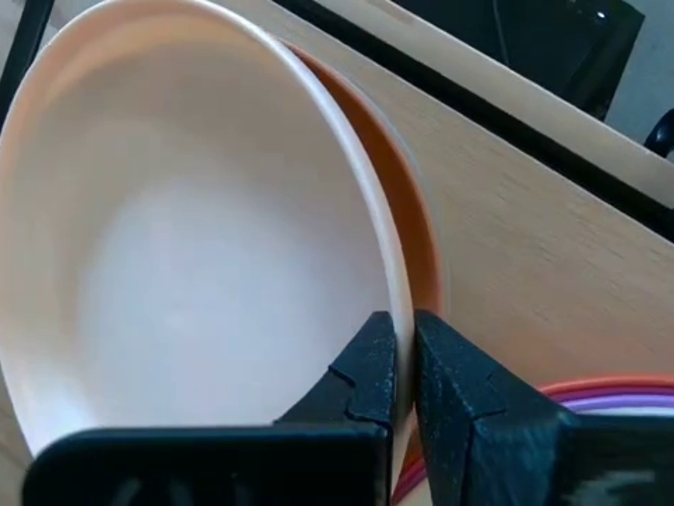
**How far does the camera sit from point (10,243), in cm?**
18.0 cm

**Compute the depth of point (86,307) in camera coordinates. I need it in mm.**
182 mm

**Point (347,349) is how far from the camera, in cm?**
8.2 cm

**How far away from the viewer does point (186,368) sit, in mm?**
163 mm

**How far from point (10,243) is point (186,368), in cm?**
8.7 cm

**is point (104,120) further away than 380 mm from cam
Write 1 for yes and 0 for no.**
0

